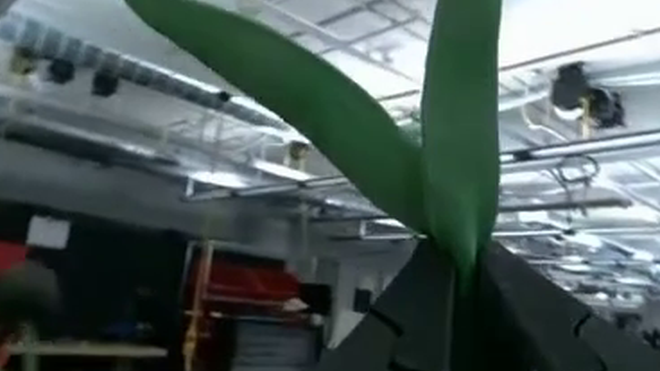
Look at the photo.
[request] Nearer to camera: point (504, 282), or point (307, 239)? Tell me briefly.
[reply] Between point (504, 282) and point (307, 239), the one that comes first in depth is point (504, 282).
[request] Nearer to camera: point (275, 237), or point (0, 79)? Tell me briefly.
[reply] Between point (275, 237) and point (0, 79), the one that comes first in depth is point (0, 79).
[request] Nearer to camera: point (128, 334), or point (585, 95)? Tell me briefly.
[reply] Between point (128, 334) and point (585, 95), the one that comes first in depth is point (585, 95).
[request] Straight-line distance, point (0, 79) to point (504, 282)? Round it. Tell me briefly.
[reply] As the crow flies, point (0, 79) to point (504, 282) is 5.0 m.
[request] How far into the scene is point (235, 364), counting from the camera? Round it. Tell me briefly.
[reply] Point (235, 364) lies at roughly 2.5 m from the camera.
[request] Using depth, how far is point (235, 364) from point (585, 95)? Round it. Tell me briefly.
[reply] As the crow flies, point (235, 364) to point (585, 95) is 2.9 m.
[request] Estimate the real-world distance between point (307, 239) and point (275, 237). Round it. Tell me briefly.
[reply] The distance of point (307, 239) from point (275, 237) is about 0.3 m.
